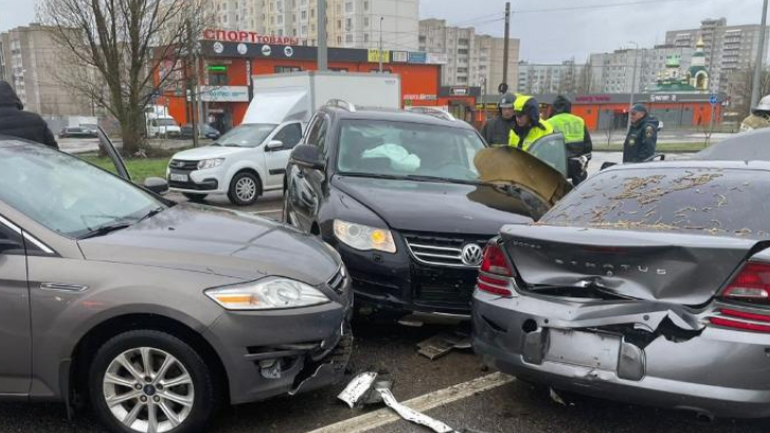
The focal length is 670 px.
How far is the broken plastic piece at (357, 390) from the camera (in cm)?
406.2
